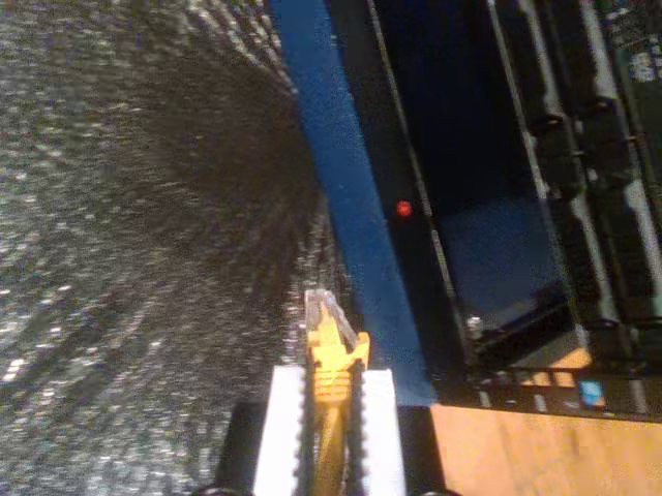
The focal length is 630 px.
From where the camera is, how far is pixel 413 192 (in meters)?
0.441

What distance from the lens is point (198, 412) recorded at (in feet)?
1.013

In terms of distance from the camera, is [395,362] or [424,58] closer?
[395,362]

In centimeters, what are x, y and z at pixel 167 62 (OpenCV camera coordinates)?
(-8.9, -9.5, 33.0)

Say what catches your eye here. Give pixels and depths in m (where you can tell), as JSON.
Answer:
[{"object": "black bubble wrap", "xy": [124, 228], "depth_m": 0.305}, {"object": "blue strip", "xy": [348, 186], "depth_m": 0.406}, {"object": "small red light", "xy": [403, 209], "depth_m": 0.434}, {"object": "cable", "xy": [331, 377]}, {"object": "rack", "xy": [518, 156]}]

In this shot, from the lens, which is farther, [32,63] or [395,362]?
[395,362]

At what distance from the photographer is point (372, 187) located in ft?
1.373

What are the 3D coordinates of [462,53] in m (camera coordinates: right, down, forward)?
(0.095, -0.148, 0.488)

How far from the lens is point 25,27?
28.9 centimetres

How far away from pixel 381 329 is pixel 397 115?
0.486 feet

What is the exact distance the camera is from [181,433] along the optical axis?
302 mm

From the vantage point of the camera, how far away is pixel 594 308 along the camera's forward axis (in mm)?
333

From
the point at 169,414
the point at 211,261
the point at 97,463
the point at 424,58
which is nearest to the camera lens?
the point at 97,463

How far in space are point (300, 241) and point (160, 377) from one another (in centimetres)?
11.0

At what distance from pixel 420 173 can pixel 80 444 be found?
0.913 ft

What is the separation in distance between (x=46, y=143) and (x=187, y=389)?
5.22 inches

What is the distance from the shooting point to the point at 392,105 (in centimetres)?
43.6

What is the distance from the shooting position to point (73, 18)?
0.993 feet
